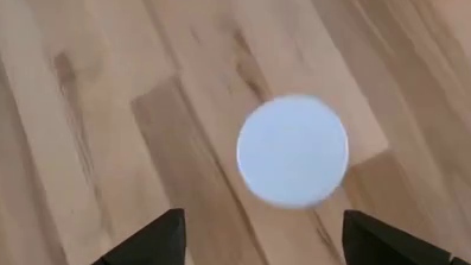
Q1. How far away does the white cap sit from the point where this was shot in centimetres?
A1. 15.2 cm

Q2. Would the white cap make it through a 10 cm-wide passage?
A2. Yes

